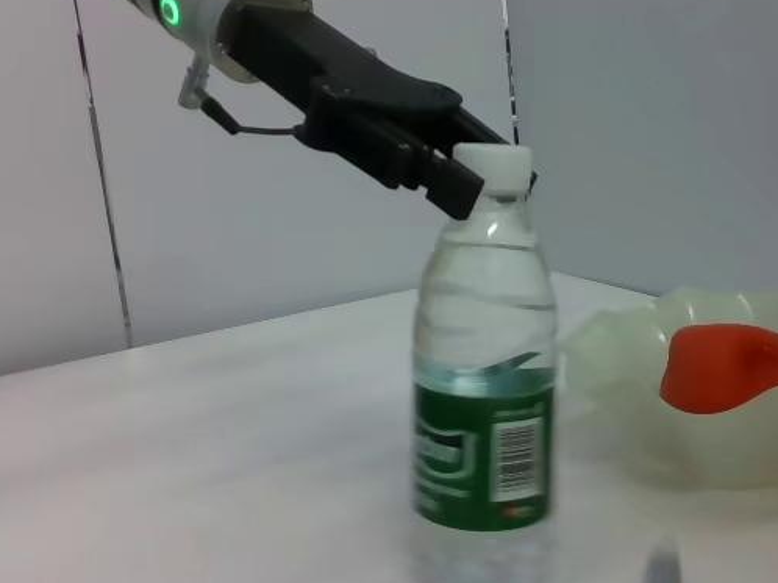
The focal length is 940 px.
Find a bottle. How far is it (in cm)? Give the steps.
Pixel: (486, 319)
Endpoints: (414, 371), (554, 373)
Apparent size = sqrt((554 - 414)**2 + (373 - 371)**2) = 140 px
Physical size ~ 5.5 cm
Distance = focal length * physical size / apparent size = 940 * 5.5 / 140 = 36.9 cm
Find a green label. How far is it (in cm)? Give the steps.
Pixel: (481, 449)
Endpoints: (414, 458), (550, 460)
Apparent size = sqrt((550 - 414)**2 + (460 - 458)**2) = 136 px
Physical size ~ 5.5 cm
Distance = focal length * physical size / apparent size = 940 * 5.5 / 136 = 38.0 cm
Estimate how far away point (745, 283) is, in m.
0.754
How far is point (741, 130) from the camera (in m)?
0.729
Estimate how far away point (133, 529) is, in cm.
47.9
